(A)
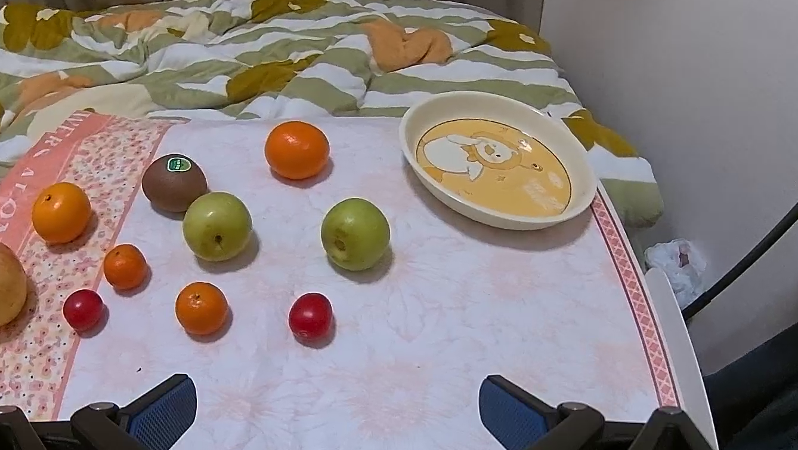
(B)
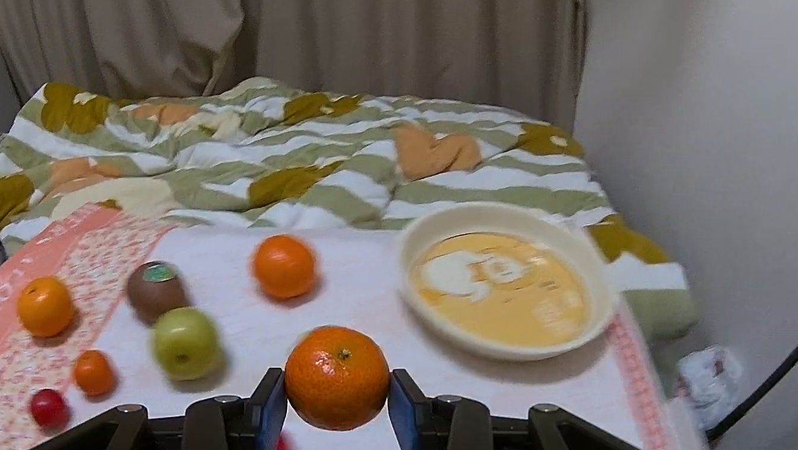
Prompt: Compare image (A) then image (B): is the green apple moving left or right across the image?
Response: Left.

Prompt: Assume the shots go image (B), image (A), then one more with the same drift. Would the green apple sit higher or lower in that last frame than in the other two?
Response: Higher.

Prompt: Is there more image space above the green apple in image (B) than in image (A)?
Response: Yes.

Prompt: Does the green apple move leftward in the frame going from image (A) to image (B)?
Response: Yes.

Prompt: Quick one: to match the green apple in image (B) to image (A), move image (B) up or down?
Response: Up.

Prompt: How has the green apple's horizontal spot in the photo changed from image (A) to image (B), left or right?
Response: Left.

